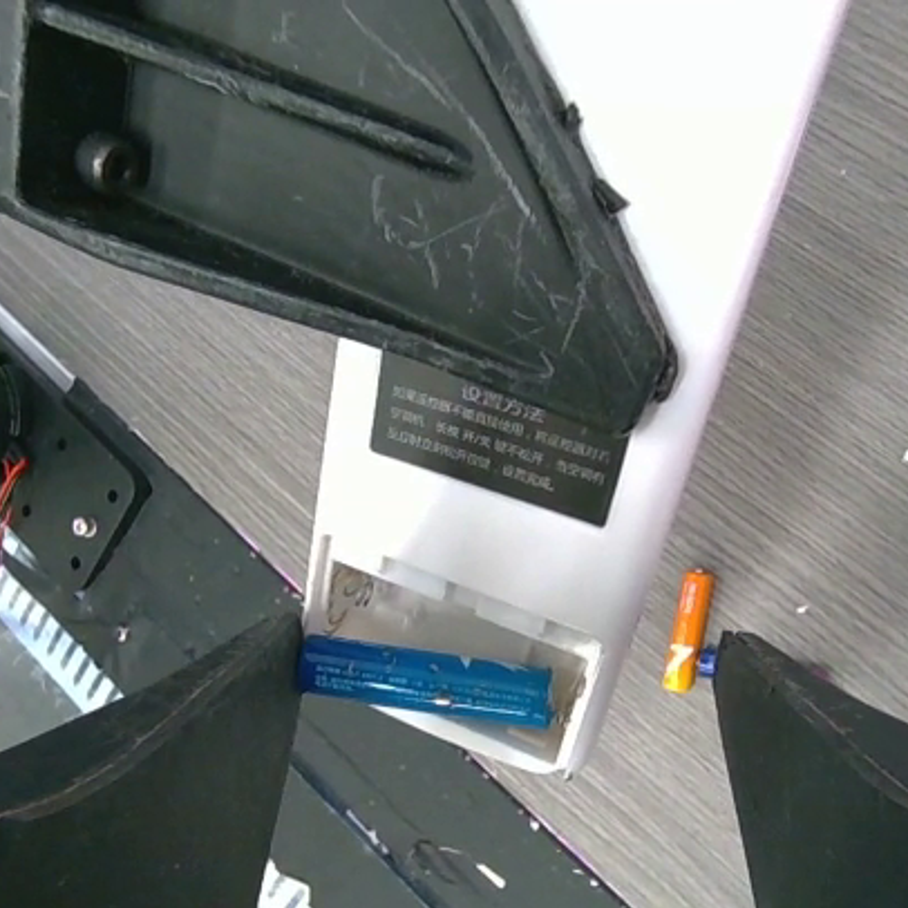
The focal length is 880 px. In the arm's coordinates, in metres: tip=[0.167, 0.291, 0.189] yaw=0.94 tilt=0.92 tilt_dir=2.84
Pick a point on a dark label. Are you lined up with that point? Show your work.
Dark label: pixel (439, 423)
Spot straight below the gripper: (508, 641)
Error right in the image ≈ 0.001 m
Error up in the image ≈ 0.034 m
Image right, in the arm's axes = (cos(yaw), sin(yaw)) = (cos(0.94), sin(0.94)) = (0.590, 0.808)
Image up, in the arm's axes = (-sin(yaw), cos(yaw)) = (-0.808, 0.590)
Move = error right · image right + error up · image up = 0.001 · (0.590, 0.808) + 0.034 · (-0.808, 0.590) = (-0.027, 0.021) m
Target = tip + move = (0.167, 0.291) + (-0.027, 0.021) = (0.140, 0.312) m
Length of the move = √((-0.027)² + 0.021²) = 0.034 m
Lined up (within 0.02 m)? 0.034 ≥ 0.02, so no
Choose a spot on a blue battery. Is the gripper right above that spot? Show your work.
Blue battery: pixel (439, 683)
Spot straight below the gripper: (508, 641)
Error right in the image ≈ -0.004 m
Error up in the image ≈ -0.004 m
Image right, in the arm's axes = (cos(yaw), sin(yaw)) = (cos(0.94), sin(0.94)) = (0.590, 0.808)
Image up, in the arm's axes = (-sin(yaw), cos(yaw)) = (-0.808, 0.590)
Move = error right · image right + error up · image up = -0.004 · (0.590, 0.808) + (-0.004) · (-0.808, 0.590) = (0.001, -0.006) m
Target = tip + move = (0.167, 0.291) + (0.001, -0.006) = (0.168, 0.285) m
Length of the move = √(0.001² + (-0.006)²) = 0.006 m
Lined up (within 0.02 m)? 0.006 < 0.02, so yes
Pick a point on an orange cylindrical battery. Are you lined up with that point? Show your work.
Orange cylindrical battery: pixel (692, 613)
Spot straight below the gripper: (508, 641)
Error right in the image ≈ -0.003 m
Error up in the image ≈ -0.012 m (measured parallel to the ground, though from here the point appears above the landing spot)
Image right, in the arm's axes = (cos(yaw), sin(yaw)) = (cos(0.94), sin(0.94)) = (0.590, 0.808)
Image up, in the arm's axes = (-sin(yaw), cos(yaw)) = (-0.808, 0.590)
Move = error right · image right + error up · image up = -0.003 · (0.590, 0.808) + (-0.012) · (-0.808, 0.590) = (0.008, -0.010) m
Target = tip + move = (0.167, 0.291) + (0.008, -0.010) = (0.175, 0.281) m
Length of the move = √(0.008² + (-0.010)²) = 0.013 m
Lined up (within 0.02 m)? 0.013 < 0.02, so yes
